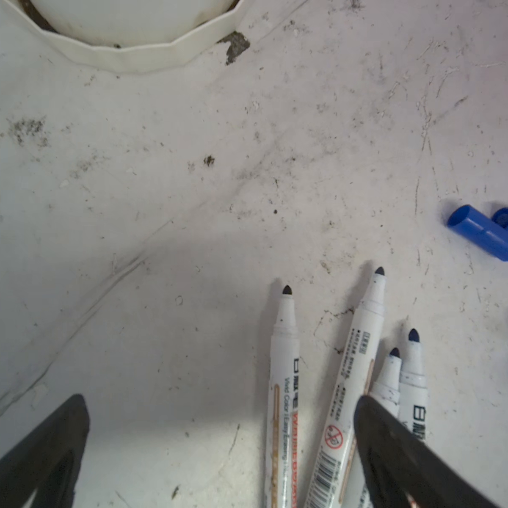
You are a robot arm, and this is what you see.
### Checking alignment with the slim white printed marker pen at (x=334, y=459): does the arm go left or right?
For alignment with the slim white printed marker pen at (x=334, y=459), the direction of travel is right.

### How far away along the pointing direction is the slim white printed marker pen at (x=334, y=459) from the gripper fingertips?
Along the tool axis, the slim white printed marker pen at (x=334, y=459) sits beyond the tool tip by 0.5 in.

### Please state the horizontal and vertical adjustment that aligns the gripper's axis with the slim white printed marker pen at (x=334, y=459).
The in-plane displacement from the gripper axis to the slim white printed marker pen at (x=334, y=459) amounts to 2.0 in to the right and 1.9 in down.

